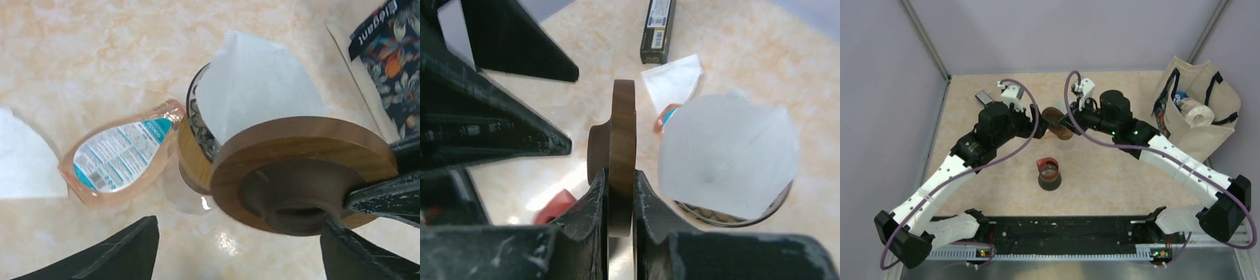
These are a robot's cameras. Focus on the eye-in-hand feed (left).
Compare the white coffee filter seen at (256, 84) and the round wooden collar seen at (296, 177): which is nearer the fingertips? The round wooden collar
Is the spare white filter seen at (7, 161) still farther away than 4 inches along the line the tool tip is pointing? Yes
Does the end effector have to travel left to line up with the spare white filter seen at (7, 161)? Yes
